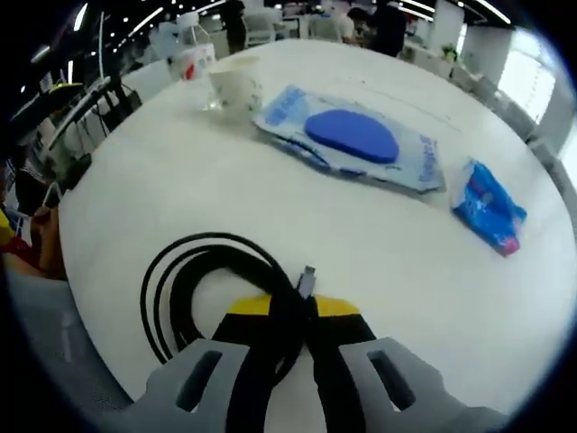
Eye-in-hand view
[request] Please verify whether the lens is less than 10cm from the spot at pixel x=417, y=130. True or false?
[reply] false
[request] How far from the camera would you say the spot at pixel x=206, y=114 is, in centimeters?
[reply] 24.9cm
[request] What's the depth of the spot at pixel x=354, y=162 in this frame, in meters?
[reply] 0.180m
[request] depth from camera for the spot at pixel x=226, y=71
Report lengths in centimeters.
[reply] 15.6cm
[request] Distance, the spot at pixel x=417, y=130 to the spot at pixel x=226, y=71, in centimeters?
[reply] 26.8cm
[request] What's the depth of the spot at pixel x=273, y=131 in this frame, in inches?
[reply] 7.5in
